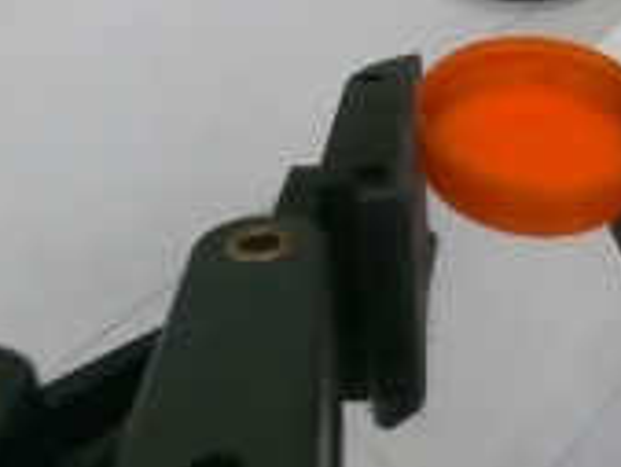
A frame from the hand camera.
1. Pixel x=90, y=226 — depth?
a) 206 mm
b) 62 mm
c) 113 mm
a)
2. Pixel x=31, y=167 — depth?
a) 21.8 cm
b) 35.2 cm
a)
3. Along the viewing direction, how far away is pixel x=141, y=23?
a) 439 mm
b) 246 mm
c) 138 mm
b)
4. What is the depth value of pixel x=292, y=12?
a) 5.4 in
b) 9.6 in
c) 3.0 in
b)
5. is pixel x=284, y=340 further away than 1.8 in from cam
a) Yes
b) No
a)
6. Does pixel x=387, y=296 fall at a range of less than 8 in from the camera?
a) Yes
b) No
a)
